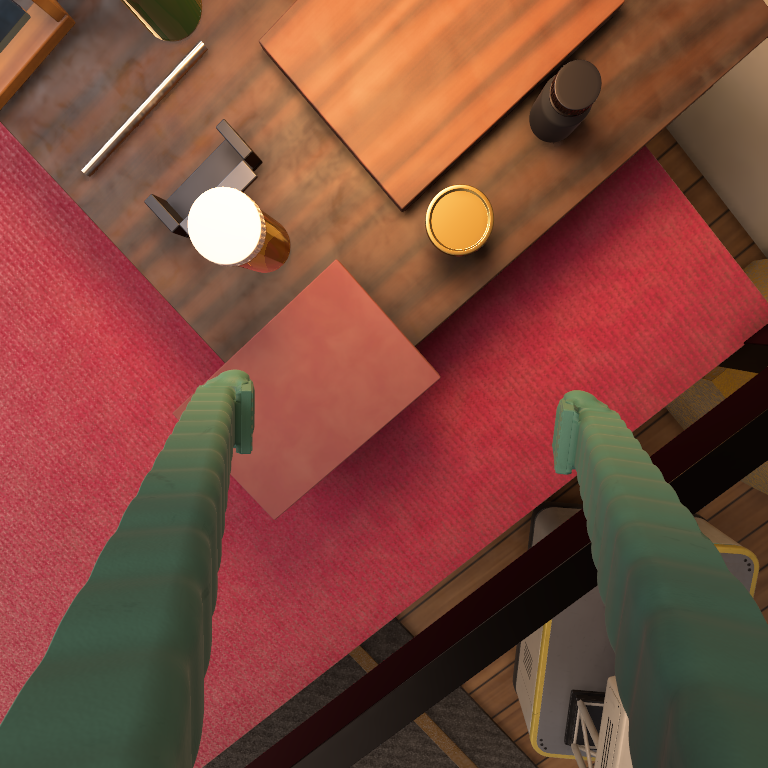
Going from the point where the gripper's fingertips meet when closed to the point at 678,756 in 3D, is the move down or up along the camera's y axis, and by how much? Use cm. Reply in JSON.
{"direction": "down", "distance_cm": 3.2}

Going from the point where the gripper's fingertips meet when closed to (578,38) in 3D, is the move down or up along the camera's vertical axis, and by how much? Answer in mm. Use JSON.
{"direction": "up", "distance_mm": 420}

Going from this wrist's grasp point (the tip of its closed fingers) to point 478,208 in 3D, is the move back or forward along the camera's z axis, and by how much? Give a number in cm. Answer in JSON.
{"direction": "forward", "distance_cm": 23.7}

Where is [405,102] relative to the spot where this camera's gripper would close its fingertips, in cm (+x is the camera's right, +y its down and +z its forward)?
(1.3, -35.8, 25.1)

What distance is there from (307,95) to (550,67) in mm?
288

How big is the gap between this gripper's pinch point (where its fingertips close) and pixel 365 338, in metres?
0.299

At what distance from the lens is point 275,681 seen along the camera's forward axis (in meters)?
0.853

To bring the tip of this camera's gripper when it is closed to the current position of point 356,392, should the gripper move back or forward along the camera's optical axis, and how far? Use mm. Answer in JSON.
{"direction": "forward", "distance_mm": 298}

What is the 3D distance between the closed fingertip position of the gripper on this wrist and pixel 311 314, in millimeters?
322

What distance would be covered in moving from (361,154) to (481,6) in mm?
212

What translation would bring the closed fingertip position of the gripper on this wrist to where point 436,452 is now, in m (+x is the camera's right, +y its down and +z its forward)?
(0.075, 0.094, 0.471)

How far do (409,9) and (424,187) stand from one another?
0.649 ft

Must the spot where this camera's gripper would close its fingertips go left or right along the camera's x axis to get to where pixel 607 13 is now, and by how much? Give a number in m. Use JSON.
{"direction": "right", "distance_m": 0.243}

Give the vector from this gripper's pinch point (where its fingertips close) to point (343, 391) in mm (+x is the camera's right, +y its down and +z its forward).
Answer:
(-65, -11, 298)

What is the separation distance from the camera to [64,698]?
61mm

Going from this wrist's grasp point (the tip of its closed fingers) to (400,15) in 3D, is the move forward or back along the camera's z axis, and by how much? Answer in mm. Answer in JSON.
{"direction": "forward", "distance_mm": 236}

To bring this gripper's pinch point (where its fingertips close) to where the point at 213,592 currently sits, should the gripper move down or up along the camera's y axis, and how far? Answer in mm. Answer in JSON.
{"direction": "down", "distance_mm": 34}

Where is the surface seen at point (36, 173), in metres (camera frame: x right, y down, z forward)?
(-0.549, -0.333, 0.730)

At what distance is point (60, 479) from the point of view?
809 millimetres

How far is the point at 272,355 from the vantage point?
0.597 metres
